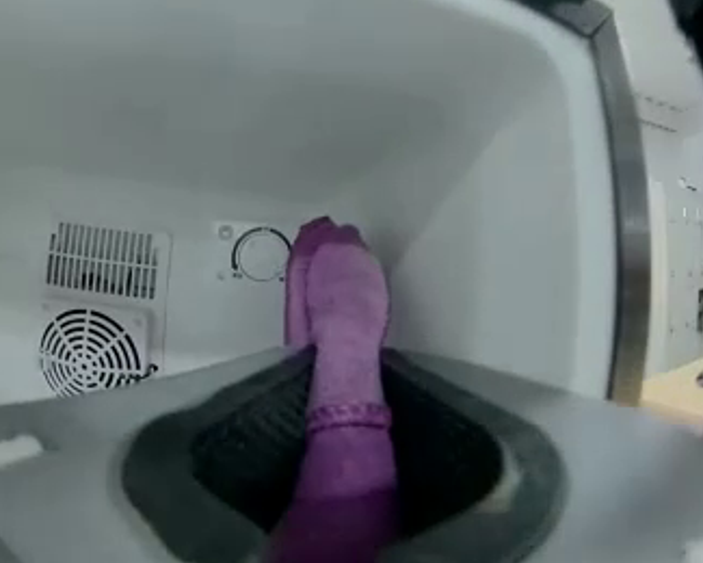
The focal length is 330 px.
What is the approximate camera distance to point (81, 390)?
0.191 m

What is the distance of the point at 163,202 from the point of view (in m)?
0.192

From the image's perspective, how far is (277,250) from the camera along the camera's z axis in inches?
8.17

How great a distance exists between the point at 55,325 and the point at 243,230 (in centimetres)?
15.3

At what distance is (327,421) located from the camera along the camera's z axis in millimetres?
97

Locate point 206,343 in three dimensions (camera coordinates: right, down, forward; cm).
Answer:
(-9.2, 4.2, 20.5)

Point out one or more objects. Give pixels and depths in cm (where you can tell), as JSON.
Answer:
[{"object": "purple cloth", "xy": [342, 293]}, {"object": "fan vent", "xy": [89, 347], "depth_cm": 19.1}, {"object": "dial", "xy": [260, 256], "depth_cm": 20.6}]

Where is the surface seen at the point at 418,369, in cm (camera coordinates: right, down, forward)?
(2.0, 2.6, 9.9)

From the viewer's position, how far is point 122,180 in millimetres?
184

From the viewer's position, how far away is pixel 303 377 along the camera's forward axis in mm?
105

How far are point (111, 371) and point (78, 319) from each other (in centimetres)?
4.1

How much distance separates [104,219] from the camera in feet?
0.619

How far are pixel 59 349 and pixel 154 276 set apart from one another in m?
0.091

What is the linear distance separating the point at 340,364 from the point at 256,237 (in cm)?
12.5

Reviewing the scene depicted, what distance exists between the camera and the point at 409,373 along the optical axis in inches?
3.81
